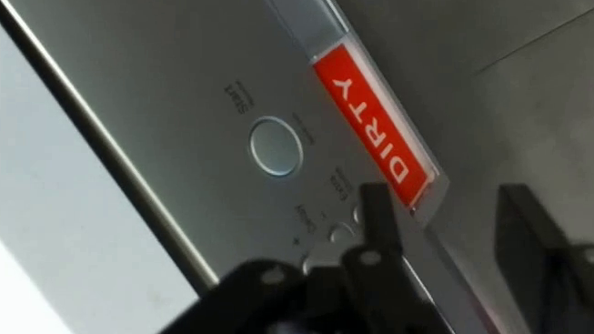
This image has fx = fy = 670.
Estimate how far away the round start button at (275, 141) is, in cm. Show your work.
Real span: about 2.2 cm
Edges: (275, 117), (275, 177)
Apparent span = 177 - 117 = 60 px
Distance from the camera = focal length * real span / apparent span = 670 * 2.2 / 60 = 24.6 cm
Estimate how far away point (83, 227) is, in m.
0.180
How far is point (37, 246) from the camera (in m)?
0.169
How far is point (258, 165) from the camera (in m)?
0.227
